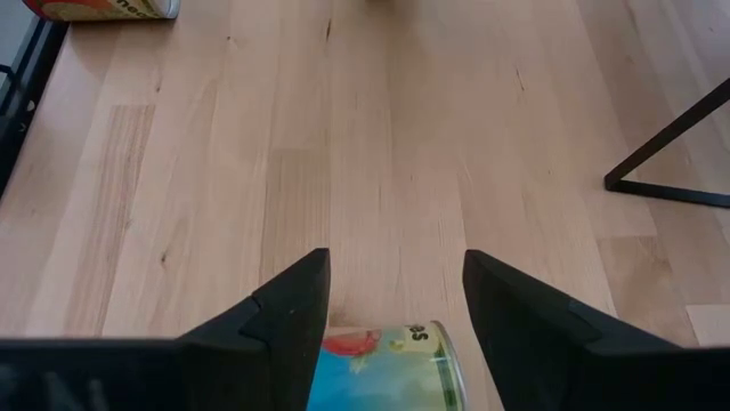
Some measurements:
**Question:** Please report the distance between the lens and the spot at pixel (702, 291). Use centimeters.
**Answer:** Approximately 24.9 cm.

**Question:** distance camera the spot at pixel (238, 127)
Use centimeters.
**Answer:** Depth: 28.9 cm.

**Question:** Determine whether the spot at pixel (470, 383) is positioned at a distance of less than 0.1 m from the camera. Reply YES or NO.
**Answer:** NO

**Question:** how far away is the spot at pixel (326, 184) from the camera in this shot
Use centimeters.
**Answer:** It's roughly 27.2 cm from the lens.

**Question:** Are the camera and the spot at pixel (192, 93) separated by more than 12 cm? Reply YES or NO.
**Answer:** YES

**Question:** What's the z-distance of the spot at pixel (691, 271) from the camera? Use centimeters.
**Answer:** I'd estimate 25.4 cm.

